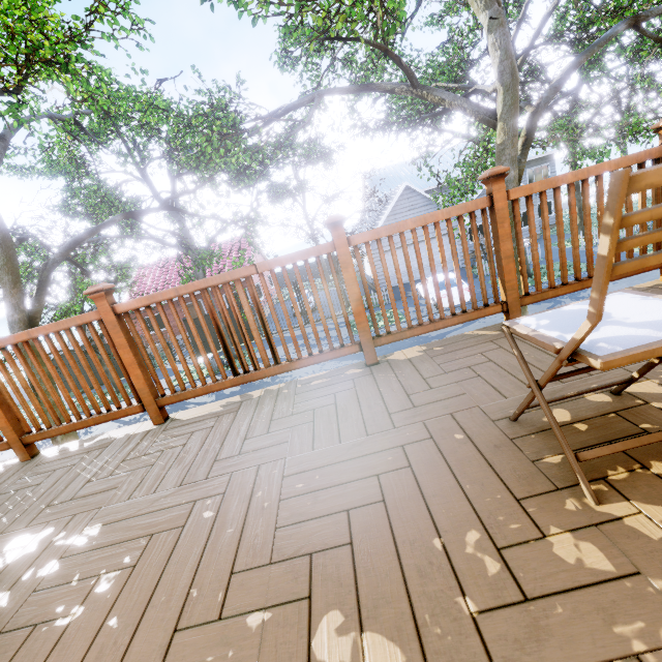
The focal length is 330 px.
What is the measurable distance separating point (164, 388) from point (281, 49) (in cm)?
1553

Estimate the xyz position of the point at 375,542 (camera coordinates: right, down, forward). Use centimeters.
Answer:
(15, 70, 110)

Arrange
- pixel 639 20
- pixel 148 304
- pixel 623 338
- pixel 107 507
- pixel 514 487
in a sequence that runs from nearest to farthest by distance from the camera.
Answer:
pixel 623 338 < pixel 514 487 < pixel 107 507 < pixel 148 304 < pixel 639 20

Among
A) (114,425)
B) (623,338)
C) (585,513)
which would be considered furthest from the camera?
(114,425)

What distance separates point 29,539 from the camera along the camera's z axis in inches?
64.2

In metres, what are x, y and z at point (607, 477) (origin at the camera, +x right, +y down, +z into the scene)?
(0.91, 0.48, 1.09)

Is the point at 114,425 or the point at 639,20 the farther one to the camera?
the point at 114,425

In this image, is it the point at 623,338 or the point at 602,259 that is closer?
the point at 602,259

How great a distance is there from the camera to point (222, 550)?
1.24 m

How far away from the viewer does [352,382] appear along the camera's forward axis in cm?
231

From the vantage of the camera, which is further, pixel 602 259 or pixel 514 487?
pixel 514 487

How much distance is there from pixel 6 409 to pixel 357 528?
288 centimetres

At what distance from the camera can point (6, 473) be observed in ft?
8.10

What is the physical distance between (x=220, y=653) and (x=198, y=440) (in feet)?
4.43

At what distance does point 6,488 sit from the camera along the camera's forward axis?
2.22 m

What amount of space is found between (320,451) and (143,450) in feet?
4.36

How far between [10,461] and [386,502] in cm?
315

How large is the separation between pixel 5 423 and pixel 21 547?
1364mm

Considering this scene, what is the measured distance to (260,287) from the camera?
28.1m

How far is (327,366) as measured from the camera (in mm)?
13828

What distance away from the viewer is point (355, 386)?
2236mm

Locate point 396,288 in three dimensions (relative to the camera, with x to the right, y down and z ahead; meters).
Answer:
(4.35, -2.84, 21.91)

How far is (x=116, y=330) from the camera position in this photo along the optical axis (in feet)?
7.68
